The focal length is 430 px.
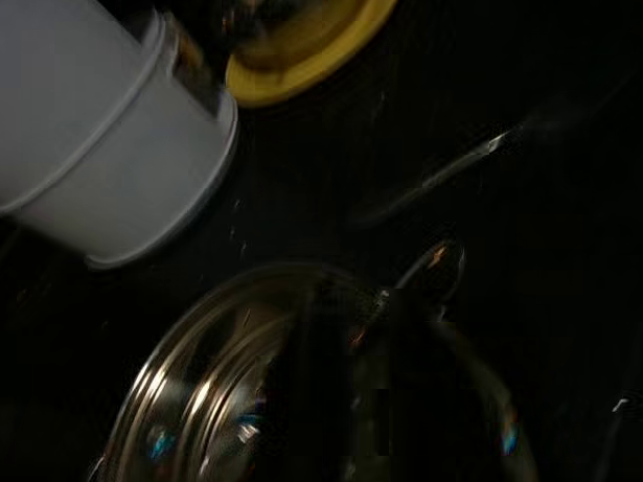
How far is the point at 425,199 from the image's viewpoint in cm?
27.2

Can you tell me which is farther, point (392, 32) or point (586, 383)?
point (392, 32)

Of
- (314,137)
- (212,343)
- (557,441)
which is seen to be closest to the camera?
(557,441)

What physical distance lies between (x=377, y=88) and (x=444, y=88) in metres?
0.064

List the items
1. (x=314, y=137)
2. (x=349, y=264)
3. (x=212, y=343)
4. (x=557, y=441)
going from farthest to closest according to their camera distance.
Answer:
(x=314, y=137) > (x=349, y=264) > (x=212, y=343) > (x=557, y=441)

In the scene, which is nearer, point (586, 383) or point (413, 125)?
point (586, 383)

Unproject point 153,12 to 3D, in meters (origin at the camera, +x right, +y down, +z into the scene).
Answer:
(-0.163, -0.221, 0.407)

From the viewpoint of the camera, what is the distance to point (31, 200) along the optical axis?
1.140ft

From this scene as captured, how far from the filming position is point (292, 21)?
15.52 inches

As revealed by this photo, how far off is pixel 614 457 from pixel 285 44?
0.405 metres

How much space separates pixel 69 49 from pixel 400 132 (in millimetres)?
247

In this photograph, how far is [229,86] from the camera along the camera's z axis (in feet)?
1.553

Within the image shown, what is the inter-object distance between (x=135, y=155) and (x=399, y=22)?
264mm

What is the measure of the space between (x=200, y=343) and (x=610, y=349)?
0.634ft

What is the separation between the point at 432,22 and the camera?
361 mm

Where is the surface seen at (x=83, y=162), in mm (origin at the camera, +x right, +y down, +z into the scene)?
(-189, -62, 337)

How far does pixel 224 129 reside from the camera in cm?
42.2

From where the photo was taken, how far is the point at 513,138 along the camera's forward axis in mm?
257

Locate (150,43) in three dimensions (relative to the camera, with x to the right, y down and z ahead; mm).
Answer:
(-148, -170, 363)

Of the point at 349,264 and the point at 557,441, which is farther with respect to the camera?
the point at 349,264

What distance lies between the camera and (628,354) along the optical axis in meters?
0.175

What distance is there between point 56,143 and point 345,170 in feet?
0.723

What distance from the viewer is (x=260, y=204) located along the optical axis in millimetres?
364
